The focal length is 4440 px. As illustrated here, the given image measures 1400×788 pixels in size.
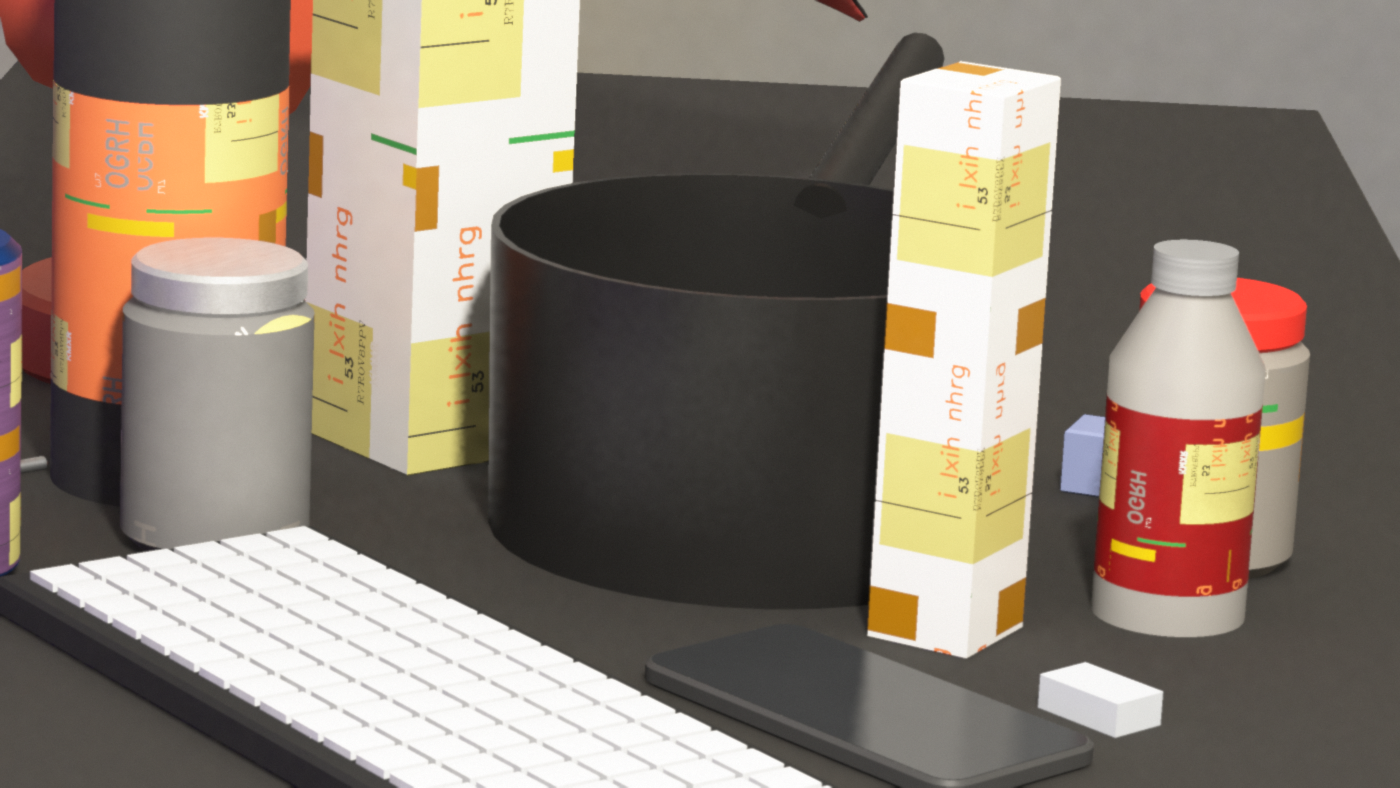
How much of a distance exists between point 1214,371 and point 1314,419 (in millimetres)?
324

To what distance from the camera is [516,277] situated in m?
1.60

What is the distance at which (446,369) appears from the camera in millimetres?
1724

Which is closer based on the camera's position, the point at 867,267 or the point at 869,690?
the point at 869,690

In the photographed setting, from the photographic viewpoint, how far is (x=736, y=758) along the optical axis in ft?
4.54

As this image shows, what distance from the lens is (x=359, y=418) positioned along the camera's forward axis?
1.75 m

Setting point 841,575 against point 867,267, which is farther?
point 867,267

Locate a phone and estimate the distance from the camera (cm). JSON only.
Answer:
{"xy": [868, 711], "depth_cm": 146.0}

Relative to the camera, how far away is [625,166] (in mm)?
2278

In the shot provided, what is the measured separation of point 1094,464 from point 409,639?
361 mm

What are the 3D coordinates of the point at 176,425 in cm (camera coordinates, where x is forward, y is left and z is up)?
(158.7, 18.7, -1.1)

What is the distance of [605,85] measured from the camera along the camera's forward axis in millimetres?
2476

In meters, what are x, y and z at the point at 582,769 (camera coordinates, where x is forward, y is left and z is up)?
(1.369, 0.036, -0.116)

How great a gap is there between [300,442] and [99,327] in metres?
0.10

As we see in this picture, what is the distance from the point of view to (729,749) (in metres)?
1.39

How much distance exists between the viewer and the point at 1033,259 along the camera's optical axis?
5.024 ft

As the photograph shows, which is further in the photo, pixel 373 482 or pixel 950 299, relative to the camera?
pixel 373 482

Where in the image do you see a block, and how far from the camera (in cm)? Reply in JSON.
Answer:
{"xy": [1100, 699], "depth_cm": 147.4}

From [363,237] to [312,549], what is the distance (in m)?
0.19
